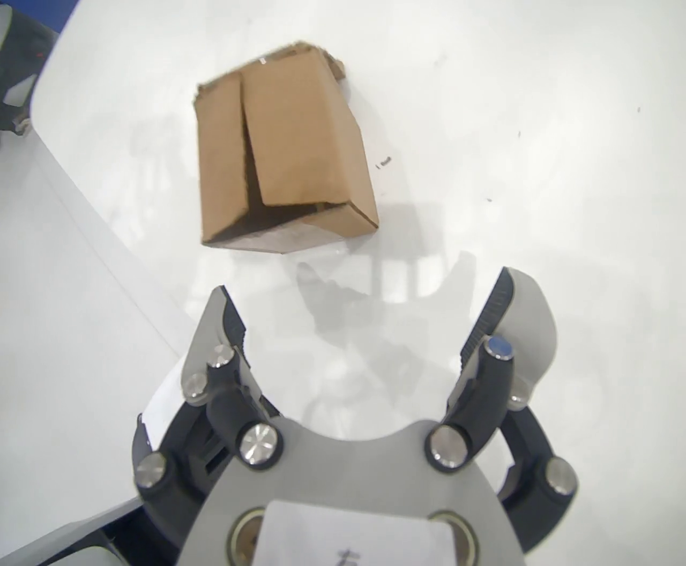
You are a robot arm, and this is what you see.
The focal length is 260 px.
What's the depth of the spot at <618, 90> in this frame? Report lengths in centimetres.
Approximately 15.1cm.
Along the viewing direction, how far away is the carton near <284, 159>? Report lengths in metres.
Close to 0.110m.
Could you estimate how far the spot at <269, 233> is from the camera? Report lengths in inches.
It's about 5.1in away.
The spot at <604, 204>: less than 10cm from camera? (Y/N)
N.
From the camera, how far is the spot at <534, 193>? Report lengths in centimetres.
It's about 16.4cm away.
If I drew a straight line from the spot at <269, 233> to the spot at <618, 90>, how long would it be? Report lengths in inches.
That's roughly 9.1in.
